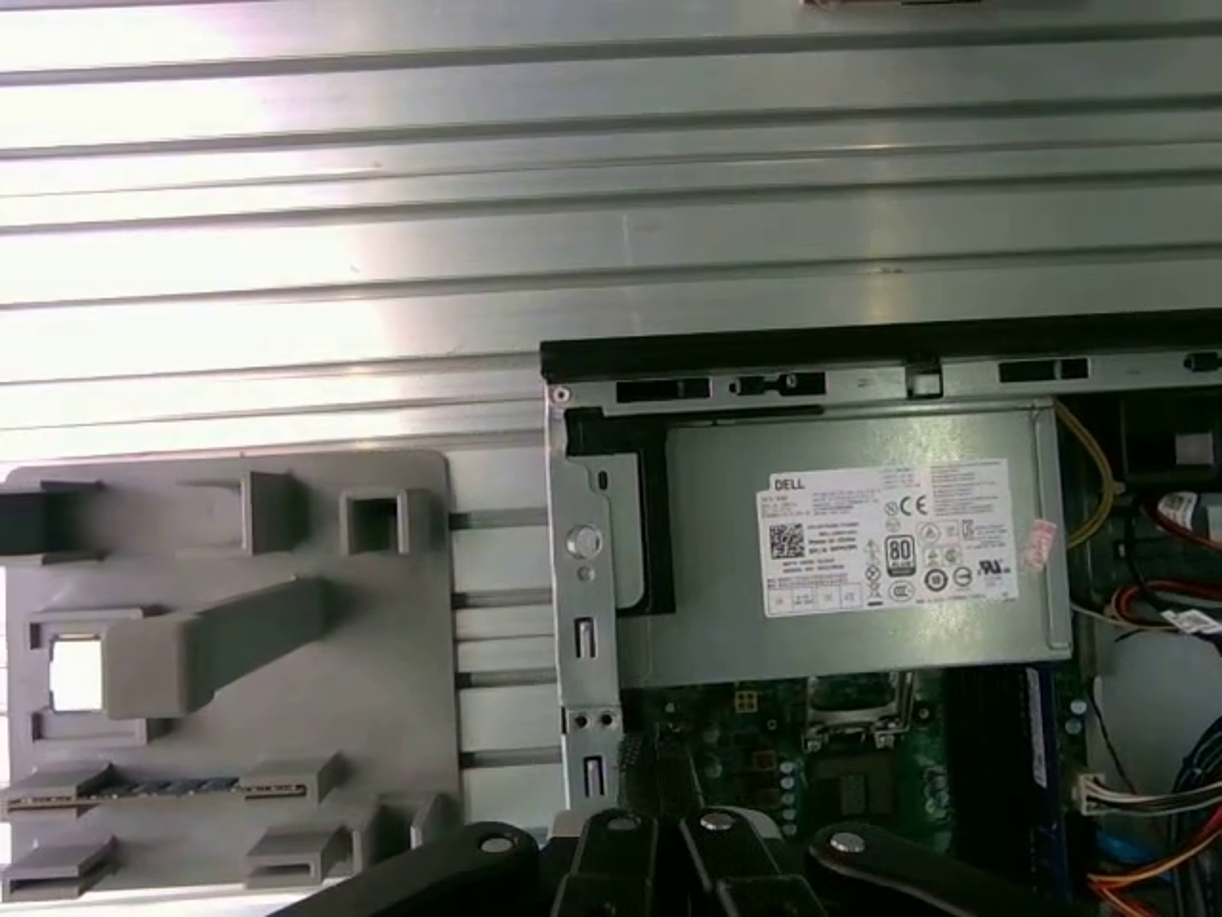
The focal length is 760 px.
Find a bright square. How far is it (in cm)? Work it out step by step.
Location: (75, 673)
Edge pixels: (76, 635), (76, 711)
Apparent span = 711 - 635 = 76 px
Actual span ~ 3.6 cm
Depth = focal length * actual span / apparent span = 760 * 3.6 / 76 = 36.0 cm
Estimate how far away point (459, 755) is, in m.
0.376
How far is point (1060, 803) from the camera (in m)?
0.334
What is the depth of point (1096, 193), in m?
0.395
